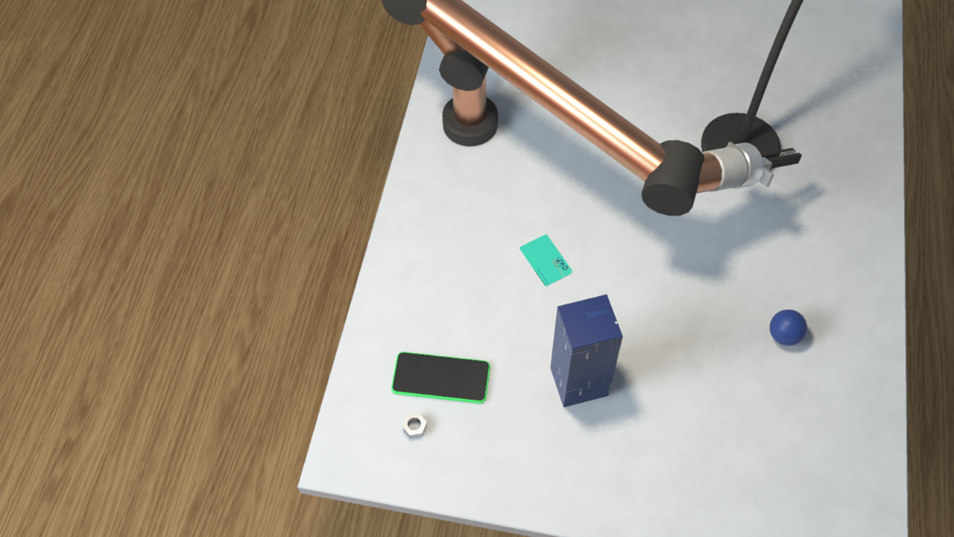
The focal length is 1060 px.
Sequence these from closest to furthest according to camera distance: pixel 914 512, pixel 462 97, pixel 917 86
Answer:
pixel 462 97
pixel 914 512
pixel 917 86

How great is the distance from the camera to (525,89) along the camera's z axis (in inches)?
61.92

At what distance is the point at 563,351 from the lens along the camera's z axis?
150.5cm

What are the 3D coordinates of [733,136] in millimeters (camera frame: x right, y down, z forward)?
(447, -229, 1843)

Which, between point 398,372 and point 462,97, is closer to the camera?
point 398,372

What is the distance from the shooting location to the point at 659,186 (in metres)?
1.494

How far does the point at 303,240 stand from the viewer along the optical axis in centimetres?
278.6

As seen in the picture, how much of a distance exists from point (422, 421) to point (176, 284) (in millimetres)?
1347

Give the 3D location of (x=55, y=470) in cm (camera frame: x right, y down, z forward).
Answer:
(-98.5, 47.3, 247.3)

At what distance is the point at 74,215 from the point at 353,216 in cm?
74.7

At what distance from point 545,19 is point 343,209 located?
1.008m

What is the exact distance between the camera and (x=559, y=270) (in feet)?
5.678

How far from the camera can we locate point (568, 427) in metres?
1.593

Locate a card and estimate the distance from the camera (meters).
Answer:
[545,259], 1.741 meters

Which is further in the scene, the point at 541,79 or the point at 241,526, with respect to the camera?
the point at 241,526

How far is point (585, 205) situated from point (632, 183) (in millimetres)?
95

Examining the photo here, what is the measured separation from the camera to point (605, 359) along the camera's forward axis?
1.494m

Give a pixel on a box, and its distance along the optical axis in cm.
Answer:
[585,350], 144.9 cm

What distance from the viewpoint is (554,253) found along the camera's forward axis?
174.7cm
